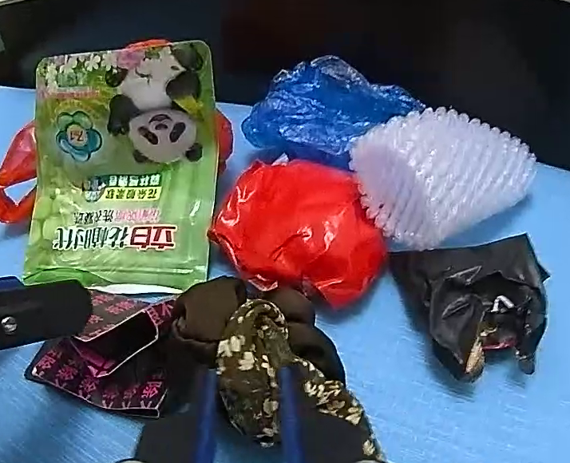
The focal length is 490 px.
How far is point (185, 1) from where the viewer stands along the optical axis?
29.2cm

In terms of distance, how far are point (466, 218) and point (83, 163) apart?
17.7cm

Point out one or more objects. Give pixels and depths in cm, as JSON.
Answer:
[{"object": "brown patterned cloth scrap", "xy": [248, 354], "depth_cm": 12.4}, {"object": "black bag", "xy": [480, 314], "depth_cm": 15.8}, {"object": "wrapper", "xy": [104, 370], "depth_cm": 16.0}]

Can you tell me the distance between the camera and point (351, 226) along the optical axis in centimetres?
18.8

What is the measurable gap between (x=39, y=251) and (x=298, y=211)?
0.131 meters

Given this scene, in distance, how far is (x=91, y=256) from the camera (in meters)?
0.218

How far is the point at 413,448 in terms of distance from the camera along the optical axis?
14.4 cm

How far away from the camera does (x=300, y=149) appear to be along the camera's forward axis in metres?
0.243

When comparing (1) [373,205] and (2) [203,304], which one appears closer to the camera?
(2) [203,304]

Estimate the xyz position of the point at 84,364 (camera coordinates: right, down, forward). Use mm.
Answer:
(-75, 49, 168)

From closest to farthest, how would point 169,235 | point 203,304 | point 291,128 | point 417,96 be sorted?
point 203,304 → point 169,235 → point 291,128 → point 417,96

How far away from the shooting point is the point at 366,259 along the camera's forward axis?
186mm

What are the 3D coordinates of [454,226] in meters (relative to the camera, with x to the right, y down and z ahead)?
(0.064, -0.003, 0.178)

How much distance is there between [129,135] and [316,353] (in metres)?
0.138

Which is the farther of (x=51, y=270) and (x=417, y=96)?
(x=417, y=96)

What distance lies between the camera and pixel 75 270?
0.217 metres

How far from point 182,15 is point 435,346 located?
0.852ft

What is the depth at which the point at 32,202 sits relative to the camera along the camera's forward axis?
0.807 feet
